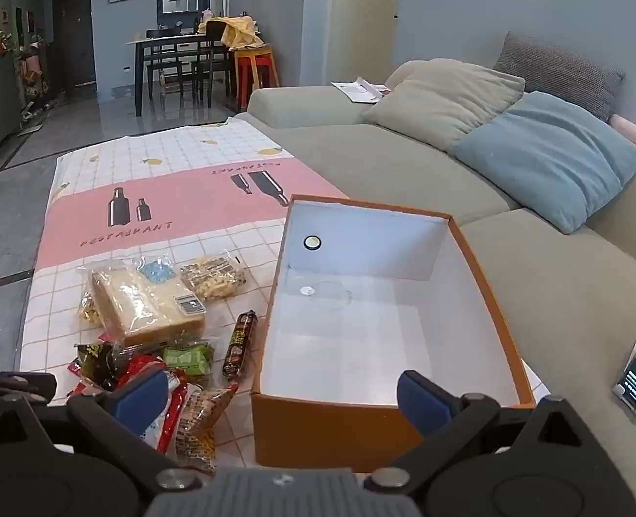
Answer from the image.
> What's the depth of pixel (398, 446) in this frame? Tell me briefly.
Around 0.8 ft.
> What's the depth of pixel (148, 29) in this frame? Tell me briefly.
Around 12.1 ft.
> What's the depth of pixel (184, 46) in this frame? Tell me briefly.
Around 10.8 ft.
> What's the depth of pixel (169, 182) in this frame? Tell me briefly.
Around 2.4 ft.
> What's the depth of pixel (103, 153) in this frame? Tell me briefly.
Around 2.9 ft.
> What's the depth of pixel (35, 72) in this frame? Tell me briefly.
Around 10.9 ft.
